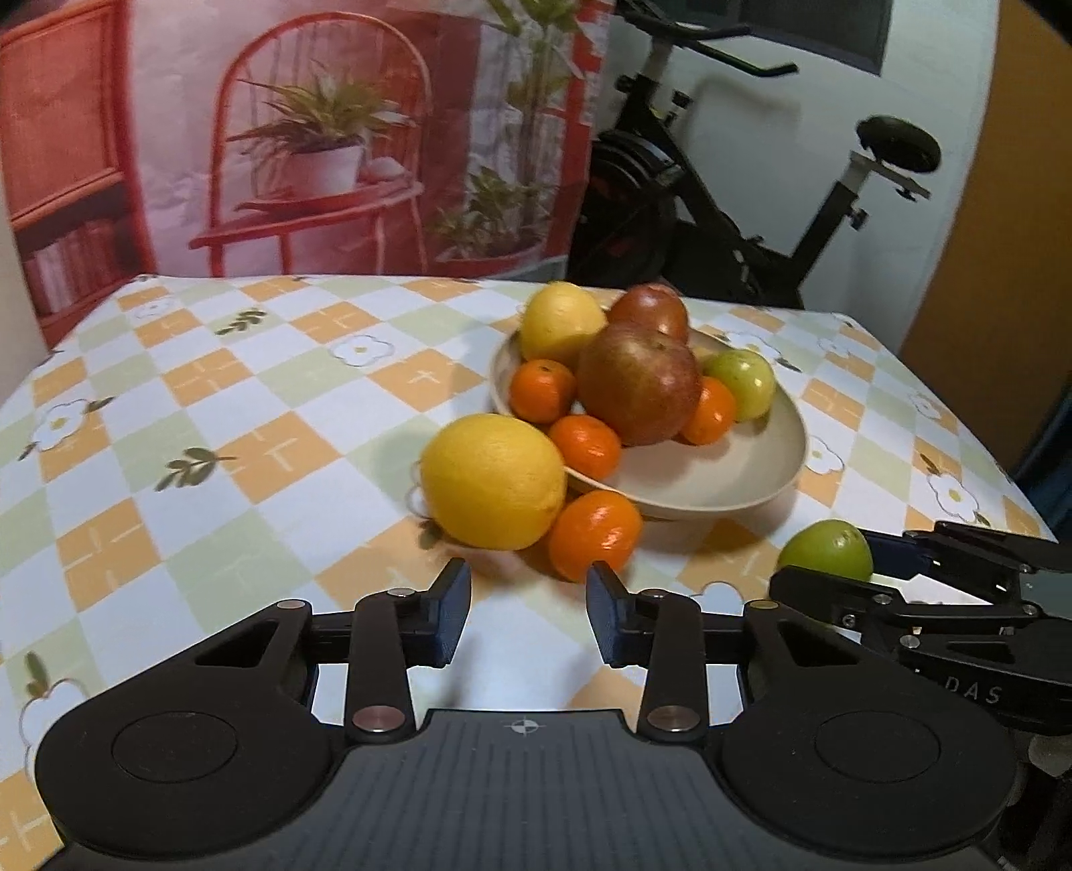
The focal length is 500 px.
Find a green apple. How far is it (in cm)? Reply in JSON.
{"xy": [828, 550], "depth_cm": 17.1}
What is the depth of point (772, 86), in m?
0.99
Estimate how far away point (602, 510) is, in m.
0.20
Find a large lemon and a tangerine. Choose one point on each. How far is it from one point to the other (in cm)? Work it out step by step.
Large lemon: pixel (493, 480), depth ≈ 19.0 cm
Tangerine: pixel (595, 534), depth ≈ 19.6 cm
Offset across the image ≈ 4.6 cm
Depth offset = 19.6 - 19.0 = 0.6 cm
Total distance = √(offset across the image² + depth offset²) = √(4.6² + 0.6²) = 4.6 cm
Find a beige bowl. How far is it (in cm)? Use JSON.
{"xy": [751, 470], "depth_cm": 27.4}
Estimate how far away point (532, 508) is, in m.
0.19
